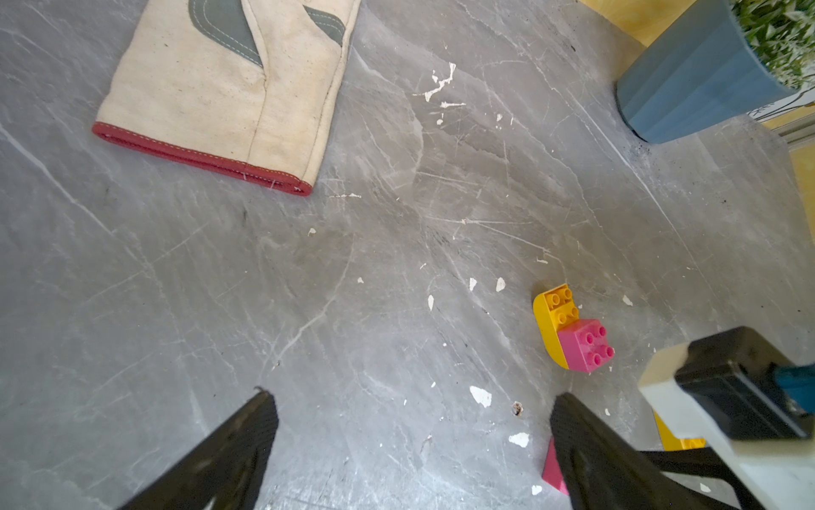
After going 30 cm forward, am I still short of the pink brick at (587,351)? Write 1 for yes and 0 for no.
Answer:
0
How much do the fingers need to go left or right to get in line with the pink brick at (587,351)? Roughly is fine.
Answer:
Right 14 cm.
